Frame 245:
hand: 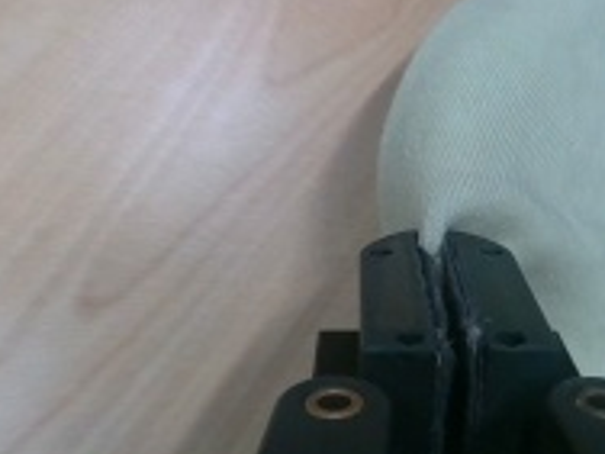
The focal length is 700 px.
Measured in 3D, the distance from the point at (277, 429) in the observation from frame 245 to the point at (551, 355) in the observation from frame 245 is 0.031 m.
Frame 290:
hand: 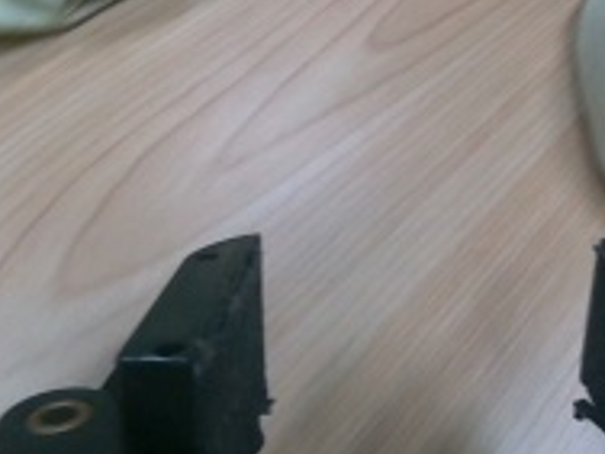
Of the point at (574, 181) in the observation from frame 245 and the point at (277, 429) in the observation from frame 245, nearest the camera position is the point at (277, 429) in the observation from frame 245.
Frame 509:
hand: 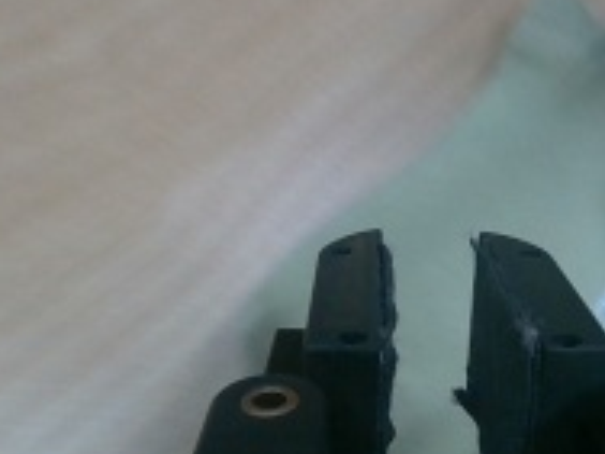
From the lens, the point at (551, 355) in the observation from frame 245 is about 0.074 m away.
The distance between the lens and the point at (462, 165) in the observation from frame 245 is 0.110 m.
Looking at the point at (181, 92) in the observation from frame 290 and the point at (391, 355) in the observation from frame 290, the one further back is the point at (181, 92) in the observation from frame 290.
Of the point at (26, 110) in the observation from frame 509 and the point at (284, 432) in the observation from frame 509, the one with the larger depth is the point at (26, 110) in the observation from frame 509.
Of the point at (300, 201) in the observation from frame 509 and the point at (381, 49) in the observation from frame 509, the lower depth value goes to the point at (300, 201) in the observation from frame 509.
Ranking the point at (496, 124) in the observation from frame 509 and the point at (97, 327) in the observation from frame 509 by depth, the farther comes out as the point at (496, 124) in the observation from frame 509.
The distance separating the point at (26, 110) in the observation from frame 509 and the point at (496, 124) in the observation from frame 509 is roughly 0.121 m.
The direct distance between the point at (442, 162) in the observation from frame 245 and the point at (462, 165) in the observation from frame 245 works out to 0.003 m.
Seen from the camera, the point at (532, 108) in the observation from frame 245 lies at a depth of 0.119 m.
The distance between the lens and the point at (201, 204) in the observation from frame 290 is 0.140 m.
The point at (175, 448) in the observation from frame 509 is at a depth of 0.134 m.
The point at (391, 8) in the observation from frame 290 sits 0.174 m from the camera.
